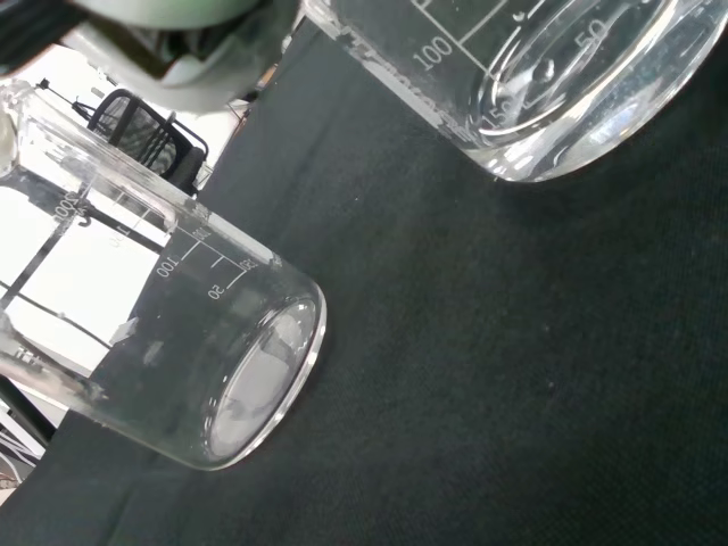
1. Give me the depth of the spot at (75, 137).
~6.4 in.
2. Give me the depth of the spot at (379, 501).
~4.9 in.
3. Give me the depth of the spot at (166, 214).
~6.8 in.
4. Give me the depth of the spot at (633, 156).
~4.9 in.
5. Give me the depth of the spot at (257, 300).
~7.1 in.
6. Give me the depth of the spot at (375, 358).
~6.2 in.
